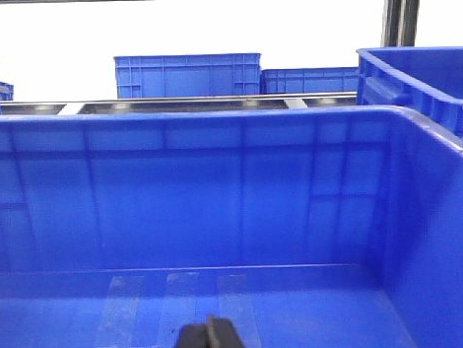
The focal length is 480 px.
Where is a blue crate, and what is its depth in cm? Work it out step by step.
Location: (204, 74)
Edges: (116, 77), (259, 73)
Apparent size = √((259 - 116)² + (77 - 73)²) = 143 px
True size ≈ 36.6 cm
Distance = focal length · true size / apparent size = 480 · 36.6 / 143 = 122.9 cm
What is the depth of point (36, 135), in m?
0.41
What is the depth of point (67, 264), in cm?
47.1
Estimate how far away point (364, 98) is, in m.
0.63
